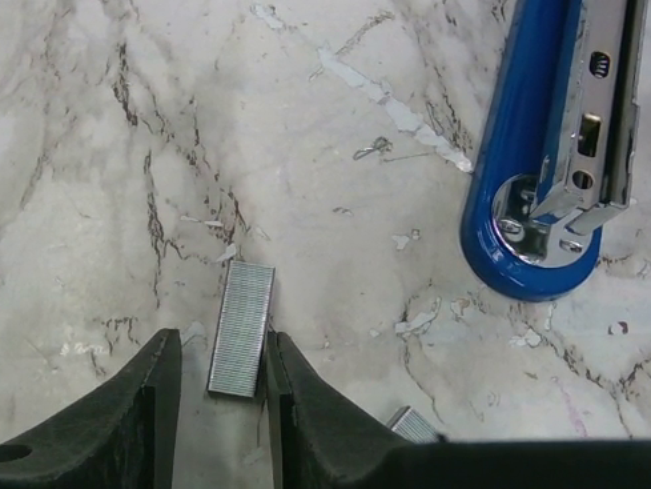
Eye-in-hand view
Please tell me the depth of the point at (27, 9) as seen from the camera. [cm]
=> The distance between the lens and the point at (27, 9) is 18.0cm.
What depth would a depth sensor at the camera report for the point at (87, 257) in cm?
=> The range from the camera to the point at (87, 257) is 15.4cm.
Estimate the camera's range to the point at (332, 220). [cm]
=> From the lens, the point at (332, 220) is about 16.9cm away.
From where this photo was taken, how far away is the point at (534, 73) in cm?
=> From where the picture was taken, the point at (534, 73) is about 18.4cm away.
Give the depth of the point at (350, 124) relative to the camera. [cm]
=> The point at (350, 124) is at a depth of 18.2cm.
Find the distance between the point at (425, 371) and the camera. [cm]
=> The camera depth at the point at (425, 371) is 15.8cm.
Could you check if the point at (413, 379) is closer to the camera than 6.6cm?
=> No.
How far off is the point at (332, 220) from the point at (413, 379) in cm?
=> In the real scene, the point at (413, 379) and the point at (332, 220) are separated by 4.9cm, point to point.
